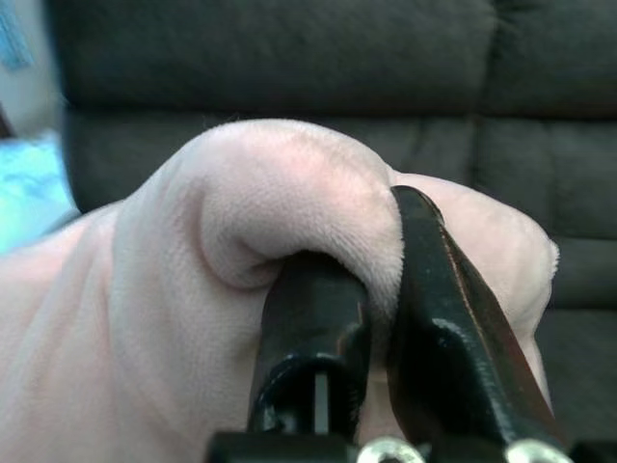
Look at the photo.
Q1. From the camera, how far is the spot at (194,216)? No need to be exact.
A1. About 0.07 meters from the camera.

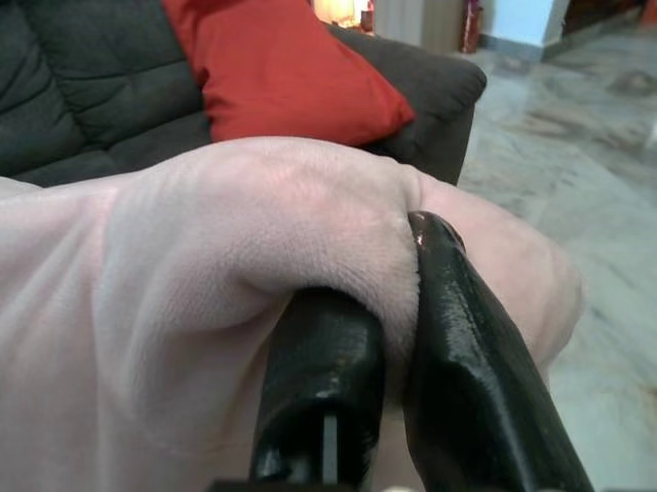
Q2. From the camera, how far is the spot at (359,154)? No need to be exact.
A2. About 0.08 meters from the camera.

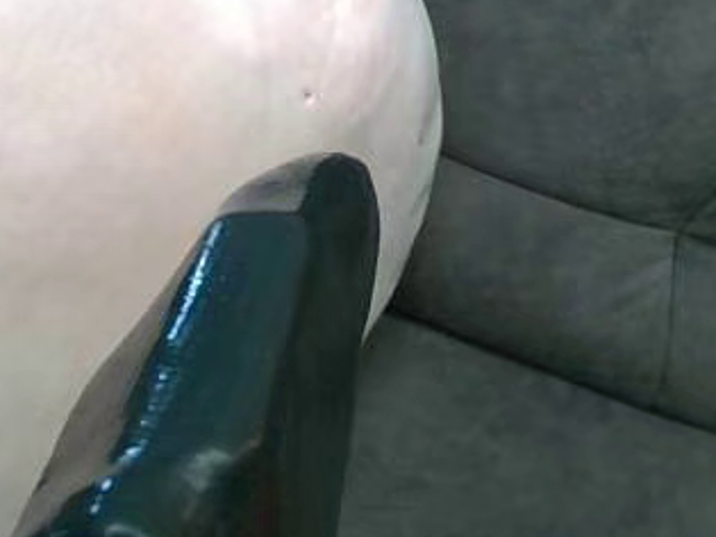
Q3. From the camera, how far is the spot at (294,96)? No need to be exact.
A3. About 0.32 meters from the camera.

